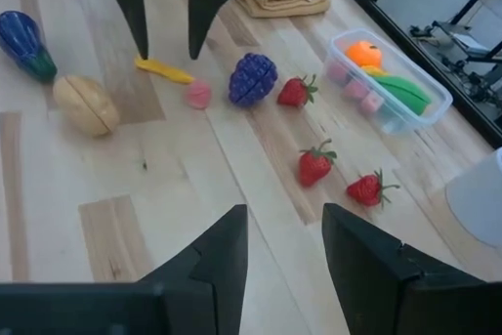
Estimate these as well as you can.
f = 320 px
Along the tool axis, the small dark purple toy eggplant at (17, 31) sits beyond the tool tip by 8.2 inches.
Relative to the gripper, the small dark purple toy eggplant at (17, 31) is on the left.
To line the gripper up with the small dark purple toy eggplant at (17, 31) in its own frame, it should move 8.9 inches left and 2.6 inches up.
